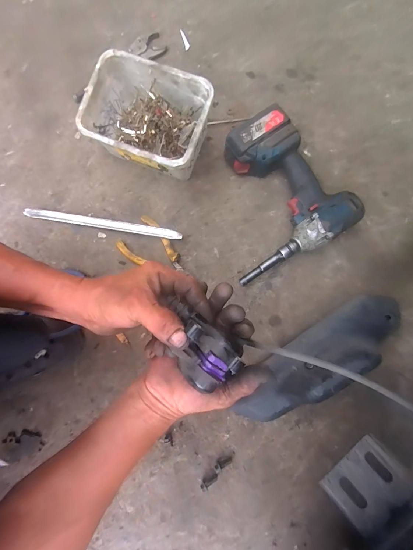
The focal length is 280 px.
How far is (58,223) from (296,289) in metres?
0.442

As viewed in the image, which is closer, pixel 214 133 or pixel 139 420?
pixel 139 420

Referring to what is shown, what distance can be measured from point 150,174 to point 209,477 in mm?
525

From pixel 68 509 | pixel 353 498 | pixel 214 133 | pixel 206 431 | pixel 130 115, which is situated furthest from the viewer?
pixel 214 133

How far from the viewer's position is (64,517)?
0.760 ft

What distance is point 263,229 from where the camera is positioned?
1.674 ft

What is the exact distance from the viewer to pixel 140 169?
527 millimetres

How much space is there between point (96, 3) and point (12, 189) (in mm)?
487

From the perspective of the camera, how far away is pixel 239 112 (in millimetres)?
553

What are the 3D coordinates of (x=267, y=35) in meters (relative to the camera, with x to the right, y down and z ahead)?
(0.130, -0.511, 0.591)

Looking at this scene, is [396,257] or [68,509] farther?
[396,257]

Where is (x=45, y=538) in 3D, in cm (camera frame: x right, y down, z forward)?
(-13.0, 21.3, 22.4)

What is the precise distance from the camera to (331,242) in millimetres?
505

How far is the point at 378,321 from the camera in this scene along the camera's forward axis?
0.449 meters

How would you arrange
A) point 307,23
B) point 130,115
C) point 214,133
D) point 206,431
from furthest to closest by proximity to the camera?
1. point 307,23
2. point 214,133
3. point 130,115
4. point 206,431

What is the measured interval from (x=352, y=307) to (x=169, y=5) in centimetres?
75.3

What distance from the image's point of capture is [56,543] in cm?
22.6

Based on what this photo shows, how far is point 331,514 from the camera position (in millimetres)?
427

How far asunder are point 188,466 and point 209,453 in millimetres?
37

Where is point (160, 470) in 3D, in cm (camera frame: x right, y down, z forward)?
(-7.2, 30.6, 43.5)

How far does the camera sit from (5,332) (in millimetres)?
206

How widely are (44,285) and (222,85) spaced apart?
53.4 cm
